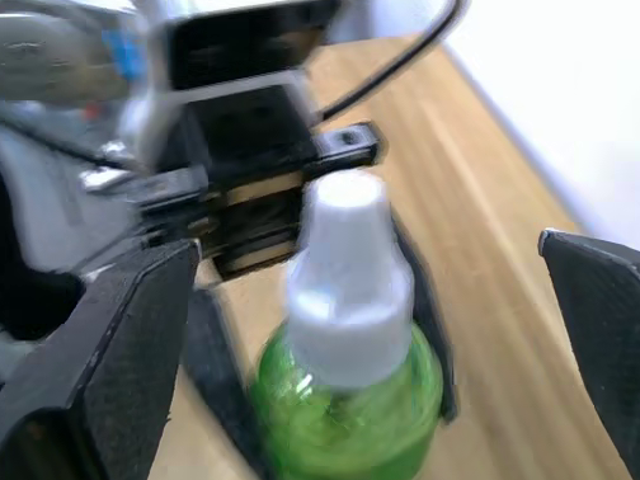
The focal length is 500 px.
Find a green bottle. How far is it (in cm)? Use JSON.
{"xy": [348, 380], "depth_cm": 10.4}
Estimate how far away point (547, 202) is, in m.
0.354
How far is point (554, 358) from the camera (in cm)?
26.8
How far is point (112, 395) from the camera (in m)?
0.064
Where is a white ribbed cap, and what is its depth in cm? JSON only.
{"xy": [348, 281], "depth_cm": 9.5}
